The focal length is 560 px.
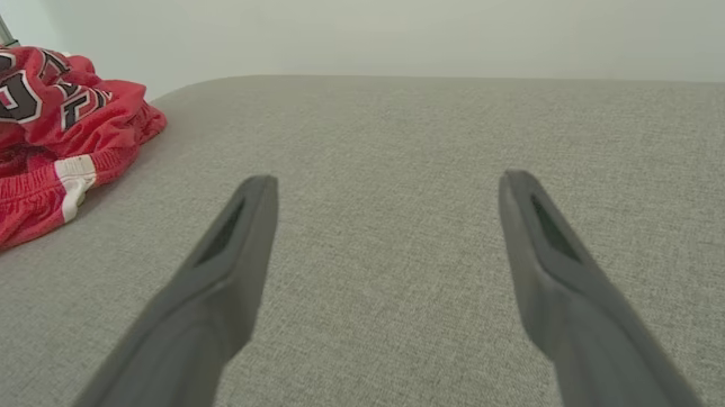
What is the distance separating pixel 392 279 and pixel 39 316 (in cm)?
20.1

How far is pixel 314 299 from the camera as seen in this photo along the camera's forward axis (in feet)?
0.822

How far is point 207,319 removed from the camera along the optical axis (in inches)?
3.27

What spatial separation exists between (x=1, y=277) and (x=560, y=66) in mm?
506

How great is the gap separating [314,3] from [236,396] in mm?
562

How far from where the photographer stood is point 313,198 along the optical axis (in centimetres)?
31.6

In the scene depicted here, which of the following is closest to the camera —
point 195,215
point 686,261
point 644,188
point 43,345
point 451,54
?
point 686,261

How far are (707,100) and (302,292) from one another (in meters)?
0.263

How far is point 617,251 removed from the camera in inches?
8.66

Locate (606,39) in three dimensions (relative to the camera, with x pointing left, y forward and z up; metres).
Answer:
(-0.238, 0.504, 0.160)

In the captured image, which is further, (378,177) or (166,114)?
(166,114)

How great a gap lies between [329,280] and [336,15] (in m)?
0.495

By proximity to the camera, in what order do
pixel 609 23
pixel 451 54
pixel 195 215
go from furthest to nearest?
1. pixel 451 54
2. pixel 609 23
3. pixel 195 215

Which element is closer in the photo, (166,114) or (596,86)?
(596,86)

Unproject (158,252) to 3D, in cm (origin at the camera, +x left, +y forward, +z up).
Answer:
(11.4, 32.1, -2.7)

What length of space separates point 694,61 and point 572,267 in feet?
1.625

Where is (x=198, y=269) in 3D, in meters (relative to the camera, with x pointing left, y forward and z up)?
(0.025, 0.089, -0.010)

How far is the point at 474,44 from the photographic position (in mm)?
587

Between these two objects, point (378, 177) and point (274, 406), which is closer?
point (274, 406)

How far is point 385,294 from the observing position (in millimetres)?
239

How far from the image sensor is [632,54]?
49.7 centimetres

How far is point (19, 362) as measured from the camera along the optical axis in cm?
28.9

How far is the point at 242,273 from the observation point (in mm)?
90
